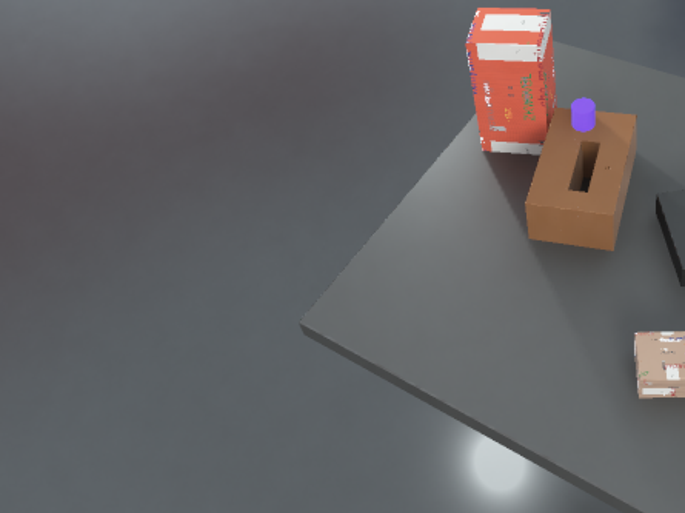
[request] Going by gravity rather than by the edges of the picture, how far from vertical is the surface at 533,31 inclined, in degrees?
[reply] 90
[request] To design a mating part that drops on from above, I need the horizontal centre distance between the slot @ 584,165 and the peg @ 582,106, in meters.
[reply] 0.068
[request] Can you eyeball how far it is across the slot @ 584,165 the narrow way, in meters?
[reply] 0.022
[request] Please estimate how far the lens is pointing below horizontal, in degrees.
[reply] 50
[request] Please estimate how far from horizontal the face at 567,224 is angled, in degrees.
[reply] 90
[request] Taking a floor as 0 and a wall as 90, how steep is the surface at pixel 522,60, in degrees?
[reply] 90
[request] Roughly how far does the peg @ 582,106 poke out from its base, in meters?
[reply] 0.028
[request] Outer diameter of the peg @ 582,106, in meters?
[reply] 0.027
